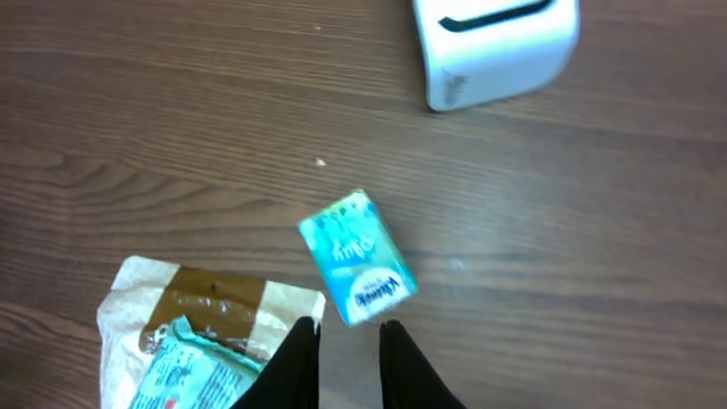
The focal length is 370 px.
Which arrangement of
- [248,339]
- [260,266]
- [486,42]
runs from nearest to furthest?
[486,42] < [248,339] < [260,266]

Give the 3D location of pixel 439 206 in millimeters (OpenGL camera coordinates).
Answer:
(55, -2, -259)

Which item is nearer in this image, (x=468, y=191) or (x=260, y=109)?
(x=468, y=191)

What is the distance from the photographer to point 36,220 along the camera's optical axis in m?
0.296

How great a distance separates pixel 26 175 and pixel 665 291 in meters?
0.485

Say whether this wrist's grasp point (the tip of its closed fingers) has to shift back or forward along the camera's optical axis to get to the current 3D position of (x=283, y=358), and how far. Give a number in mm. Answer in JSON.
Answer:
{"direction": "back", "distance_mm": 24}

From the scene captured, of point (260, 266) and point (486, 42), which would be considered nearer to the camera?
point (486, 42)

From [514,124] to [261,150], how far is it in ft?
0.611

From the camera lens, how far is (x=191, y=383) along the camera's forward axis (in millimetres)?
218

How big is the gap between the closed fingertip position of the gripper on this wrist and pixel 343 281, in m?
0.138

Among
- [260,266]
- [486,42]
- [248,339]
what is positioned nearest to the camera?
[486,42]

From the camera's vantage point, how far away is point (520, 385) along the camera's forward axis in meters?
0.236

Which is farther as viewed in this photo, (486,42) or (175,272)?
(175,272)

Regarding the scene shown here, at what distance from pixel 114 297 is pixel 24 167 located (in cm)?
15.0

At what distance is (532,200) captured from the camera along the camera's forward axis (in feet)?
0.825

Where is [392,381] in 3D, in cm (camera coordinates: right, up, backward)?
(0.6, -3.1, -6.5)

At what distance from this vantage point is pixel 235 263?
0.888 ft

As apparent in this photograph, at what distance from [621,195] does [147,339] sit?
1.083 feet

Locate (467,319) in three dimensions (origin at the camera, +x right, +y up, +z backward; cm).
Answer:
(7.2, -7.8, -24.5)

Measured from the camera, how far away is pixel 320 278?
26.1 cm

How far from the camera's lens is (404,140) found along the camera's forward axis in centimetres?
26.9

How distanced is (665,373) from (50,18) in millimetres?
547

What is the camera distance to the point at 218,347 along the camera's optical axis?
0.771 ft

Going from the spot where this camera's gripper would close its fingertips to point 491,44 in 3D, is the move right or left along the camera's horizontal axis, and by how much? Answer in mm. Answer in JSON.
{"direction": "right", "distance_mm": 75}

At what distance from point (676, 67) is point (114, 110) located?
1.399 ft

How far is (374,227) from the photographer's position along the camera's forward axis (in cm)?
23.5

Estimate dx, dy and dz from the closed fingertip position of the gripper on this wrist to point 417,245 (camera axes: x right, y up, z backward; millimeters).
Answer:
(40, 5, -162)
